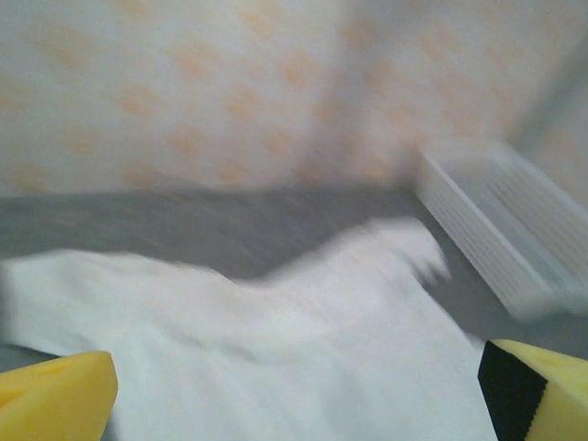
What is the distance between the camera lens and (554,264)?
707mm

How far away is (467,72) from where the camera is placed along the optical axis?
627 millimetres

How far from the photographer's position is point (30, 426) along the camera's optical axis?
0.06 meters

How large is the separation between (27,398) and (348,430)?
419mm

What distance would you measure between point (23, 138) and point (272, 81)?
1.088 ft

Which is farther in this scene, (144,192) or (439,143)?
(439,143)

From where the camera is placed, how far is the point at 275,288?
0.52 m

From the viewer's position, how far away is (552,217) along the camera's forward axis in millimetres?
722

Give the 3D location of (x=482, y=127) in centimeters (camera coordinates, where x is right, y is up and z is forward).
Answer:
(38.3, 18.8, 75.1)

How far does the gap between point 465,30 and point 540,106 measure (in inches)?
12.25

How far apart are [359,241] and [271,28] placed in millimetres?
352

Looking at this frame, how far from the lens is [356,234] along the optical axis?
64.3 centimetres

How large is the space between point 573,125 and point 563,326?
39.4 cm

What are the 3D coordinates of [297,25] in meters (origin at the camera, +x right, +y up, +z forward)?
(0.004, 0.250, 0.474)

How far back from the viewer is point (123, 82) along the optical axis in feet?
1.49

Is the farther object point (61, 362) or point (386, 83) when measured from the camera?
point (386, 83)

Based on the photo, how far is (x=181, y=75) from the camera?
0.47 metres

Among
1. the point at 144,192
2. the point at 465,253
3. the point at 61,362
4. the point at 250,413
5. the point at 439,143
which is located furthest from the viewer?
the point at 439,143

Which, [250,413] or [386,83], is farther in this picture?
[386,83]

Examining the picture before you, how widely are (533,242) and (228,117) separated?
0.64 metres

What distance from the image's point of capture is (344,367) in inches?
18.32

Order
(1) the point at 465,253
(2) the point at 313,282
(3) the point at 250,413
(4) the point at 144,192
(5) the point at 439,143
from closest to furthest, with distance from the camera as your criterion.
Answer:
(3) the point at 250,413 < (2) the point at 313,282 < (4) the point at 144,192 < (1) the point at 465,253 < (5) the point at 439,143

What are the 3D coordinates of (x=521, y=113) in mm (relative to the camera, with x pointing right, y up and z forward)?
(466, 219, 757)
